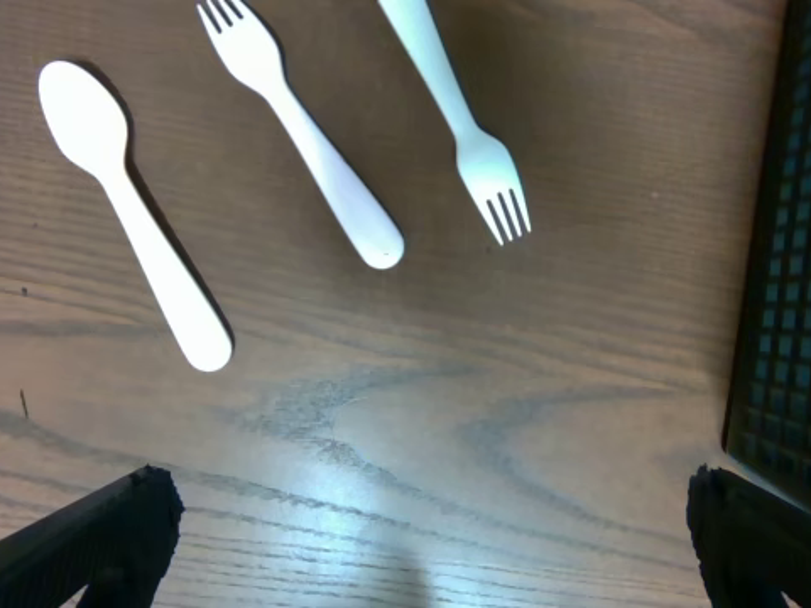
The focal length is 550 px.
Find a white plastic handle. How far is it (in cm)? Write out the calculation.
Pixel: (200, 331)
Edge pixels: (115, 173), (218, 367)
Apparent span = sqrt((218 - 115)**2 + (367 - 173)**2) = 220 px
Actual span ~ 10.6 cm
Depth = focal length * actual span / apparent span = 550 * 10.6 / 220 = 26.5 cm
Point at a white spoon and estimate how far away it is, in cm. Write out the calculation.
Pixel: (83, 115)
Edge pixels: (54, 63), (222, 366)
Apparent span = sqrt((222 - 54)**2 + (366 - 63)**2) = 346 px
Actual span ~ 16.7 cm
Depth = focal length * actual span / apparent span = 550 * 16.7 / 346 = 26.5 cm
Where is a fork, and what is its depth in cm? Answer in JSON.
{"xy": [242, 39], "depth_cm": 26.4}
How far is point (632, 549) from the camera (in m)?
0.279
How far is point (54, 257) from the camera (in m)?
0.264
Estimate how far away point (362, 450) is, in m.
0.272
